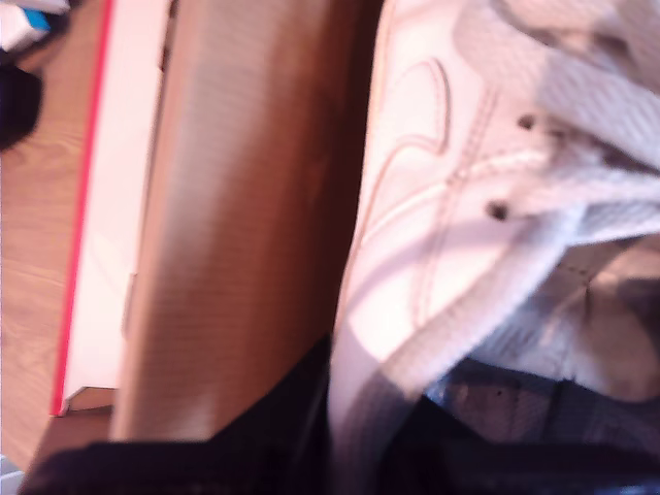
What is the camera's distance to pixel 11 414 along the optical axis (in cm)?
42.4

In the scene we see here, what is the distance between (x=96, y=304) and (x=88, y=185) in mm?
80

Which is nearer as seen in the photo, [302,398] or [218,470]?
[218,470]

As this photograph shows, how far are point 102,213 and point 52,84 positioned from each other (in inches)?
8.41

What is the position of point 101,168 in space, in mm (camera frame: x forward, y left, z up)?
(311, 155, 52)

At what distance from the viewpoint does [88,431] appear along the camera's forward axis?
11.63 inches

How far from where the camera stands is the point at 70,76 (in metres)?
0.423

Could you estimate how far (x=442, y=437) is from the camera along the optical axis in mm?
79

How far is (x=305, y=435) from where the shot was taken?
0.082 meters

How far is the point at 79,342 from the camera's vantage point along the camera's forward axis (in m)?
0.314

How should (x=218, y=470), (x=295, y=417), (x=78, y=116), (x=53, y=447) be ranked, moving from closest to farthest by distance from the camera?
1. (x=218, y=470)
2. (x=295, y=417)
3. (x=53, y=447)
4. (x=78, y=116)

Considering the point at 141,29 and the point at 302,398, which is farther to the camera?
the point at 141,29

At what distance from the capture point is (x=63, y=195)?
41.1 centimetres

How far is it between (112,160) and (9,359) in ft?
0.849

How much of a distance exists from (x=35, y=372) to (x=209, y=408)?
334 millimetres

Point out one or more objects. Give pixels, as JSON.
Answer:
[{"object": "held shoe", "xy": [413, 259]}]

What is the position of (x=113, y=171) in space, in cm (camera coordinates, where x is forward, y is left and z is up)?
(31.3, 14.7, 5.1)

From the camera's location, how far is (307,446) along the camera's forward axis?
0.086 meters
